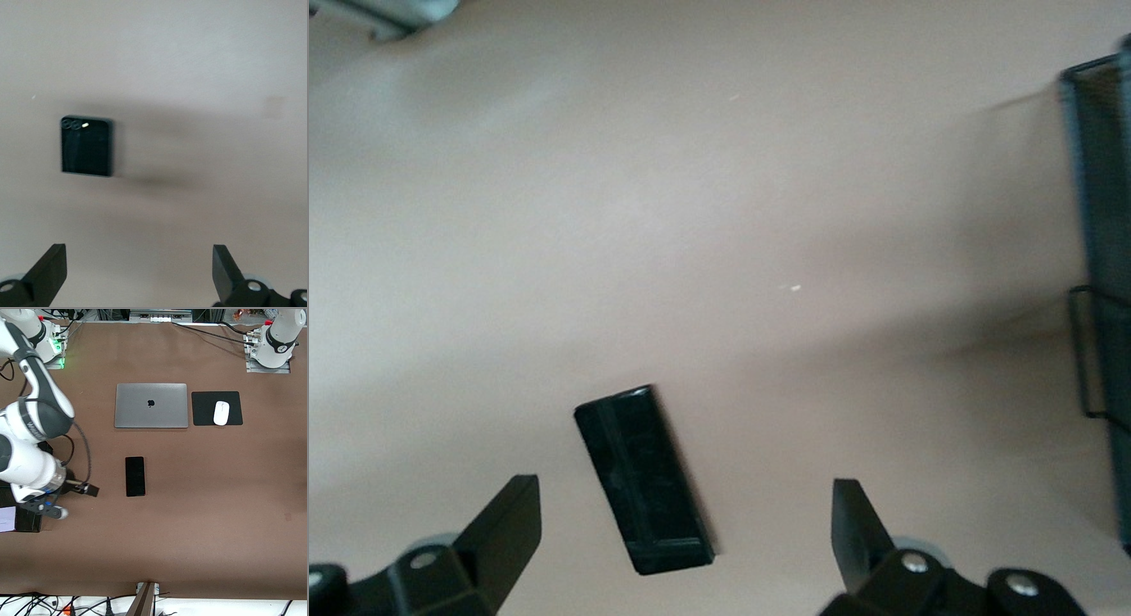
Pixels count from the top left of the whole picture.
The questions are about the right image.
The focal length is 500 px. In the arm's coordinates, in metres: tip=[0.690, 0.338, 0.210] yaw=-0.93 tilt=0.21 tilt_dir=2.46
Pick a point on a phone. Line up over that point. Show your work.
Phone: pixel (645, 480)
Where the gripper would land: (763, 342)
Gap right in the image ≈ -0.097 m
Gap up in the image ≈ -0.120 m
Image right, in the arm's axes = (cos(yaw), sin(yaw)) = (cos(-0.93), sin(-0.93)) = (0.598, -0.802)
Image up, in the arm's axes = (-sin(yaw), cos(yaw)) = (0.802, 0.598)
Move = gap right * image right + gap up * image up = -0.097 * (0.598, -0.802) + (-0.120) * (0.802, 0.598) = (-0.154, 0.006) m
Target = tip + move = (0.690, 0.338) + (-0.154, 0.006) = (0.536, 0.344) m
Distance to move = sqrt((-0.154)^2 + 0.006^2) = 0.154 m
Lined up before moving (within 0.02 m)? 0.154 >= 0.02, so no
